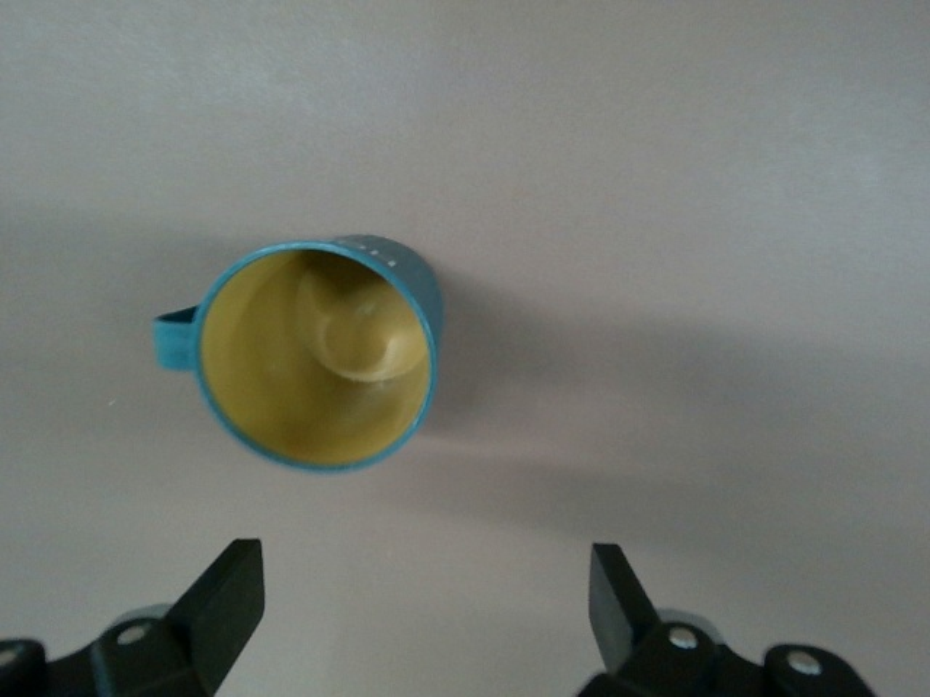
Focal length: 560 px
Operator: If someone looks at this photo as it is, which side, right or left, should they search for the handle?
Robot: Left
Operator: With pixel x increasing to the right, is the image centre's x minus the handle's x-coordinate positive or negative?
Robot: Positive
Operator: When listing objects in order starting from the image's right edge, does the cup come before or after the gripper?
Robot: After
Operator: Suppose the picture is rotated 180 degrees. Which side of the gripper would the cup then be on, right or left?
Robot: Right
